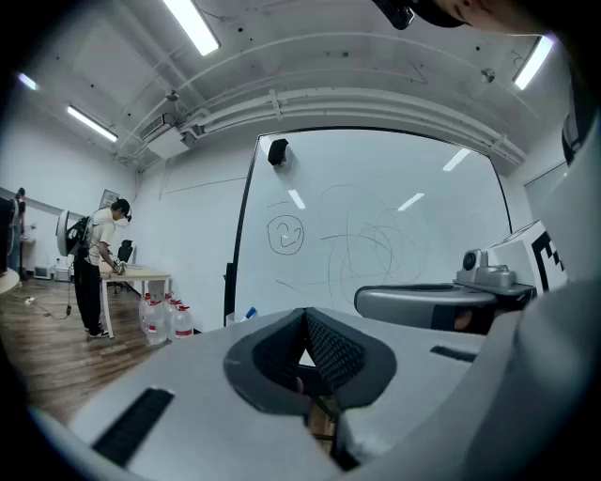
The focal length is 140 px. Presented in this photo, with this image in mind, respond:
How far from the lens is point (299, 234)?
0.45 meters

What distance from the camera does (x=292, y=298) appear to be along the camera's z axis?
416mm

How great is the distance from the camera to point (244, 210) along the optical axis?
0.50 metres

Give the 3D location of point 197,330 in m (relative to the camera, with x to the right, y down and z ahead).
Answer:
(-1.409, 1.246, 1.464)

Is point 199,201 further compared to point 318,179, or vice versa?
point 199,201

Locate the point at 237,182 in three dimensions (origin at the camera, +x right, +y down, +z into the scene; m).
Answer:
(-0.839, -0.726, 1.678)

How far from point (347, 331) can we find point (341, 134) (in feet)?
2.10

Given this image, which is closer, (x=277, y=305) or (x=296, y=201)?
(x=277, y=305)

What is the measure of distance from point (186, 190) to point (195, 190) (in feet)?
0.96

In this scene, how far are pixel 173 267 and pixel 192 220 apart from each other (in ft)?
2.67

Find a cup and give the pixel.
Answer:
(246, 316)

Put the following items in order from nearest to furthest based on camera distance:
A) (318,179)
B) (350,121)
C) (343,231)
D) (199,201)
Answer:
(343,231)
(318,179)
(350,121)
(199,201)

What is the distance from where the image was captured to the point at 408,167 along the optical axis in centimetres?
41.3

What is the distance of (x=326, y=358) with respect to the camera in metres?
0.07

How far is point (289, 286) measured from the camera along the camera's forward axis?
16.73 inches

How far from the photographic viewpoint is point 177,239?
1.79 meters

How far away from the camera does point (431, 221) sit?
368 millimetres

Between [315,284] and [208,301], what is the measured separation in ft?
5.60
